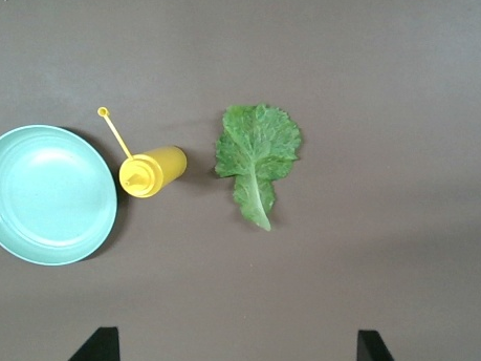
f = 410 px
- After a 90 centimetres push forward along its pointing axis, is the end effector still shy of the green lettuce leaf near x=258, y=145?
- no
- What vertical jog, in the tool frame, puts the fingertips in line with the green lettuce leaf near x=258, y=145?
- up 7.7 centimetres
